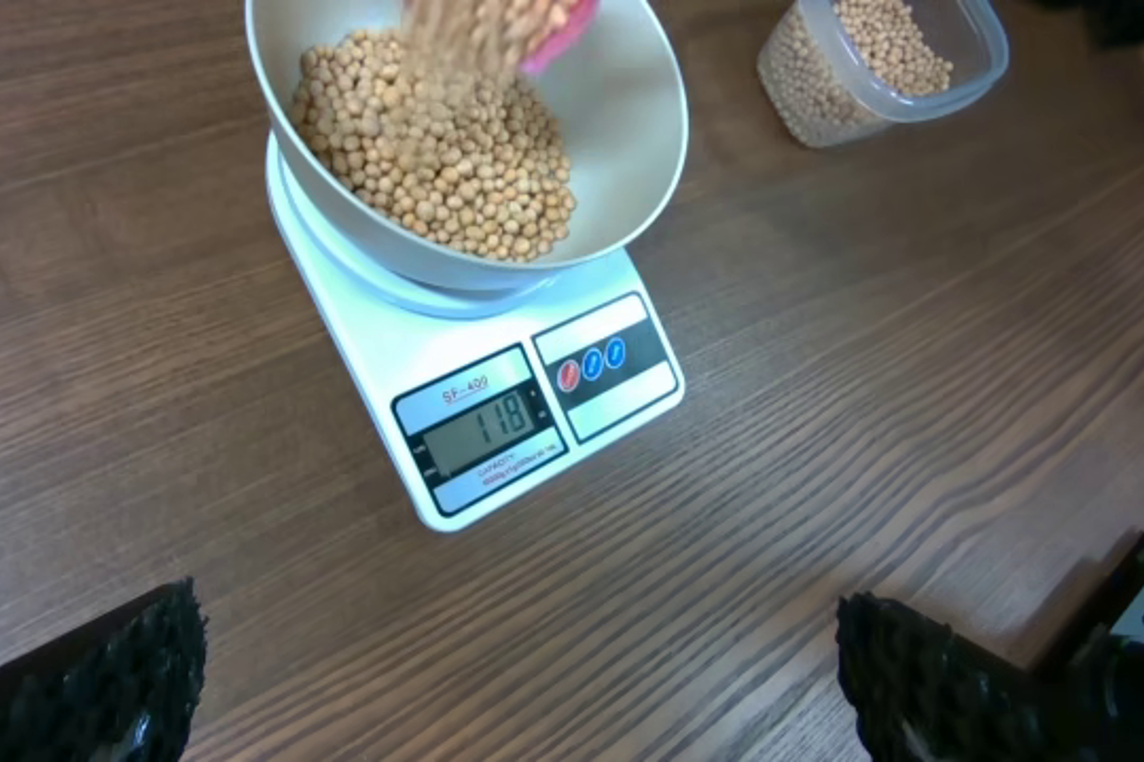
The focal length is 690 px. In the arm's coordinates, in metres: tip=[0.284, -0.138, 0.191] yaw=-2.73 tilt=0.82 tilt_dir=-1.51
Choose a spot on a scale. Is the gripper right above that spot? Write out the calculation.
Scale: pixel (509, 377)
Going straight down, the gripper lands at: (359, 602)
Offset right in the picture ≈ 0.055 m
Offset up in the picture ≈ 0.097 m
Picture right, in the arm's axes = (cos(yaw), sin(yaw)) = (cos(-2.73), sin(-2.73)) = (-0.916, -0.400)
Picture up, in the arm's axes = (-sin(yaw), cos(yaw)) = (0.400, -0.916)
Move = offset right × picture right + offset up × picture up = 0.055 × (-0.916, -0.400) + 0.097 × (0.400, -0.916) = (-0.012, -0.111) m
Target = tip + move = (0.284, -0.138) + (-0.012, -0.111) = (0.272, -0.249) m
Distance to move = √((-0.012)² + (-0.111)²) = 0.112 m
Lined up (within 0.02 m)? 0.112 ≥ 0.02, so no
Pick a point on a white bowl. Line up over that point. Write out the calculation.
White bowl: pixel (613, 94)
Going straight down, the gripper lands at: (359, 602)
Offset right in the picture ≈ 0.084 m
Offset up in the picture ≈ 0.218 m
Picture right, in the arm's axes = (cos(yaw), sin(yaw)) = (cos(-2.73), sin(-2.73)) = (-0.916, -0.400)
Picture up, in the arm's axes = (-sin(yaw), cos(yaw)) = (0.400, -0.916)
Move = offset right × picture right + offset up × picture up = 0.084 × (-0.916, -0.400) + 0.218 × (0.400, -0.916) = (0.010, -0.233) m
Target = tip + move = (0.284, -0.138) + (0.010, -0.233) = (0.294, -0.371) m
Distance to move = √(0.010² + (-0.233)²) = 0.233 m
Lined up before moving (within 0.02 m)? 0.233 ≥ 0.02, so no
